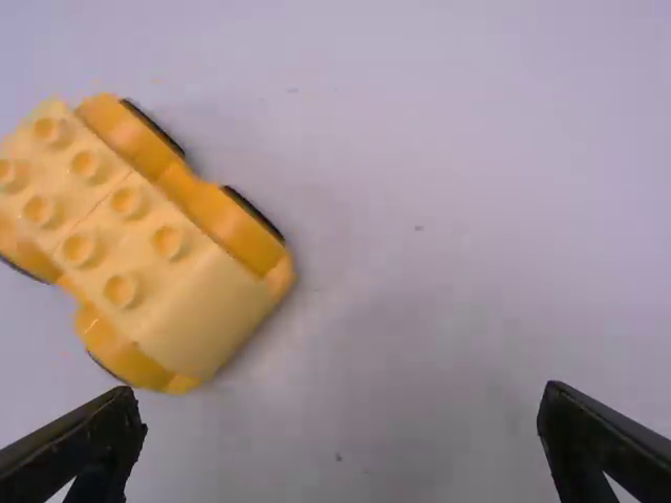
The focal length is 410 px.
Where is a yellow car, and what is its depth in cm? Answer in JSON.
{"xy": [137, 241], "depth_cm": 10.3}
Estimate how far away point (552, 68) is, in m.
0.149
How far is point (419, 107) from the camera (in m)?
0.149
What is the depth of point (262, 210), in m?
0.145
